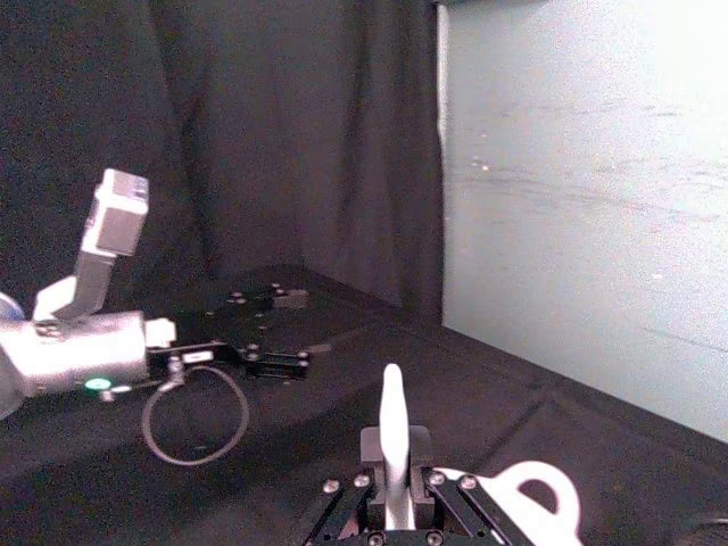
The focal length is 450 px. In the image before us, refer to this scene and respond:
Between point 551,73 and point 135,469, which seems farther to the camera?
point 551,73

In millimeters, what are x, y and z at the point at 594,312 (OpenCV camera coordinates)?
(405, 68, 782)

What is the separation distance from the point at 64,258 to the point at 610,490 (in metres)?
0.80

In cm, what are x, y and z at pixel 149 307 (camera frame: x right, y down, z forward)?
(-36.6, 5.8, 76.3)

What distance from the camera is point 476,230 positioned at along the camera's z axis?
929mm

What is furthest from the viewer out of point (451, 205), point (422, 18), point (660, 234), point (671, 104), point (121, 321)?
point (451, 205)

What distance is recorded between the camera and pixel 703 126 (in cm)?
60.2

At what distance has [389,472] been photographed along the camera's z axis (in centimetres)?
14.3

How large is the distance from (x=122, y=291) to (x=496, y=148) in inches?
28.52

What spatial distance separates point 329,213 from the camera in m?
0.93

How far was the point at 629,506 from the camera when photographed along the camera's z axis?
35.3 centimetres

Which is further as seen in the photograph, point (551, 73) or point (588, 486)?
point (551, 73)

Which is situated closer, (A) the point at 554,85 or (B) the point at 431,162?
(A) the point at 554,85

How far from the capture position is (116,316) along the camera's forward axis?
1.171ft

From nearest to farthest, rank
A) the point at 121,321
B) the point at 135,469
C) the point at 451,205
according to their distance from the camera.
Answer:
1. the point at 121,321
2. the point at 135,469
3. the point at 451,205

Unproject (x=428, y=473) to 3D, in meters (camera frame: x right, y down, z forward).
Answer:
(0.020, 0.062, 0.137)

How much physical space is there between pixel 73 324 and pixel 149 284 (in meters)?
0.48

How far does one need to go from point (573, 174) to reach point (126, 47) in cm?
73.0

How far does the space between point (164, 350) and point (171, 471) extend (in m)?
0.13

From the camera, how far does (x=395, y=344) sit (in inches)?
23.69

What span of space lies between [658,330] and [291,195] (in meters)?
0.69

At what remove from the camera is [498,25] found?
0.78 metres

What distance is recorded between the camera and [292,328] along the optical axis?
0.66 m
